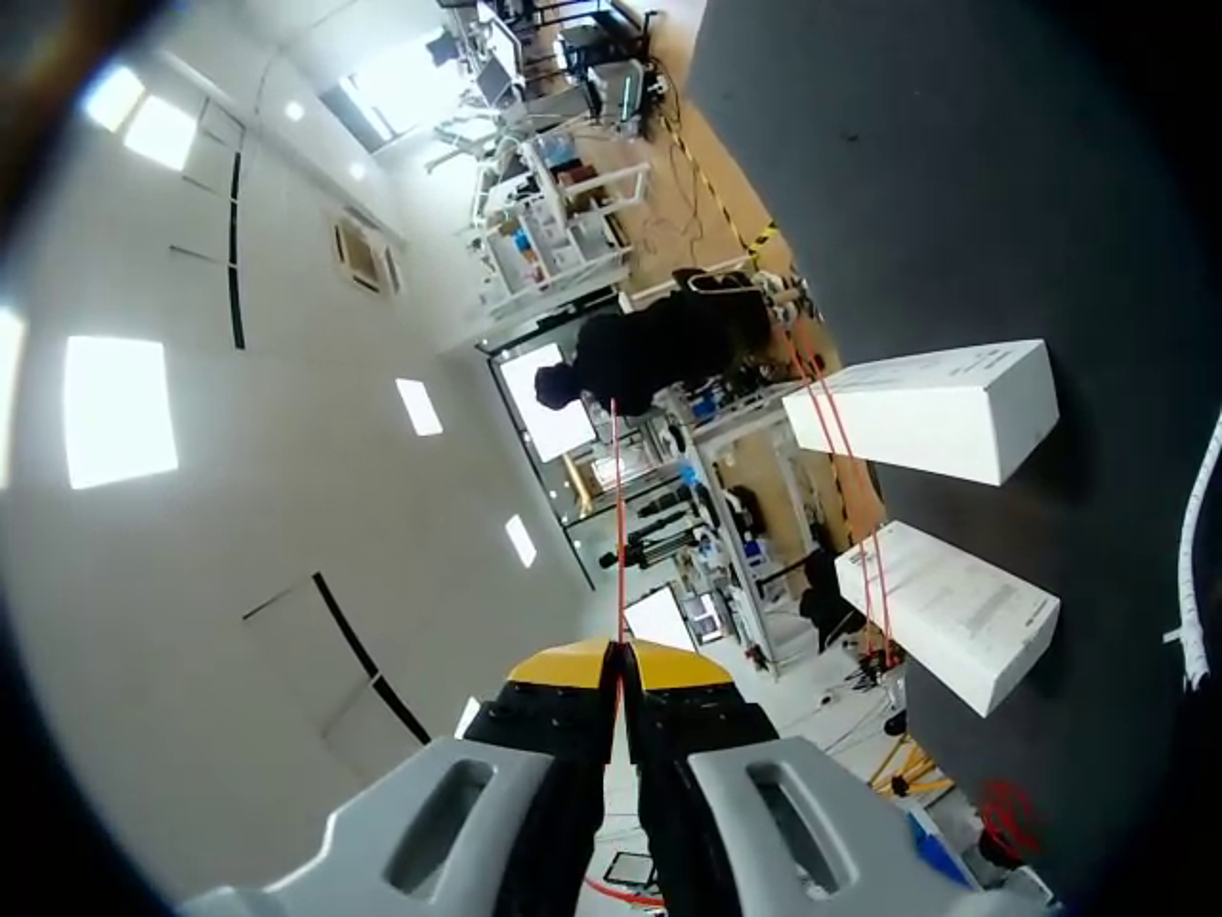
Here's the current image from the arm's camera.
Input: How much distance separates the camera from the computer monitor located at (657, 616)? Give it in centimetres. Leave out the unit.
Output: 246.2
